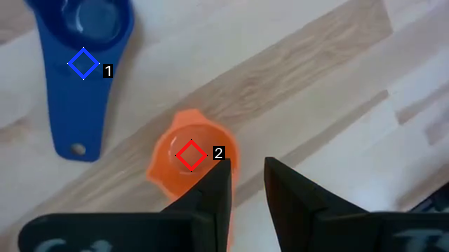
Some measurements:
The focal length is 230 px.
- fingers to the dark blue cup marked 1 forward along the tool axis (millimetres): 51
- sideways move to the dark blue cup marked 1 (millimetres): 101 to the left
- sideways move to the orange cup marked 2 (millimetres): 38 to the left
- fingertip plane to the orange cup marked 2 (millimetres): 65
